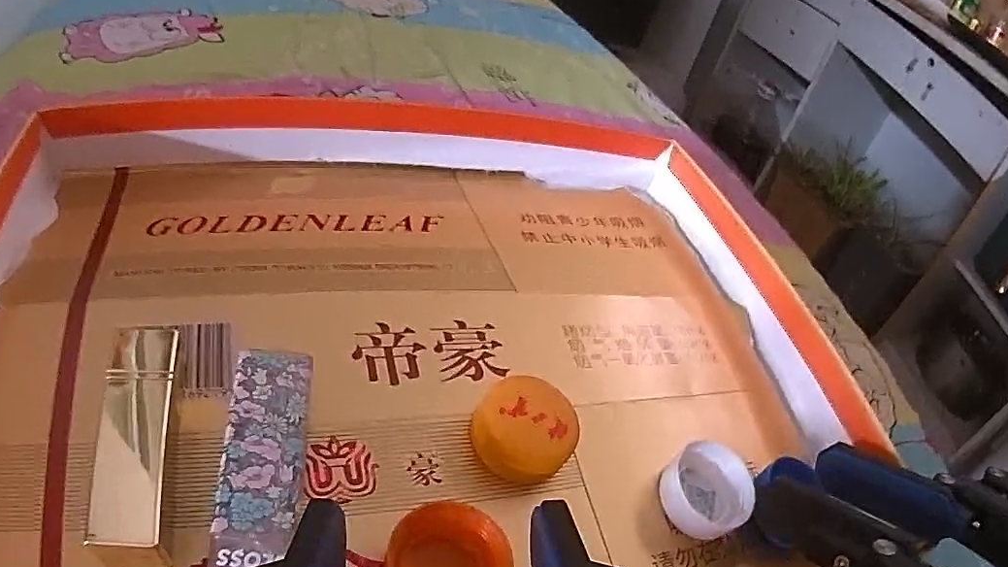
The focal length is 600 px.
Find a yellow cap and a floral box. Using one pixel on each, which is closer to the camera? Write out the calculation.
Yellow cap: pixel (525, 426), depth ≈ 16.1 cm
Floral box: pixel (259, 449), depth ≈ 13.1 cm
Depths: 13.1 < 16.1
Answer: floral box
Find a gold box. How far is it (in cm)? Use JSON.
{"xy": [132, 444], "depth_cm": 12.6}
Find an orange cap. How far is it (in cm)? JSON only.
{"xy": [446, 562], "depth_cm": 14.0}
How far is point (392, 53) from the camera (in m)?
0.355
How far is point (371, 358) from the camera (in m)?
0.178
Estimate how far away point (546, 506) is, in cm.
11.5
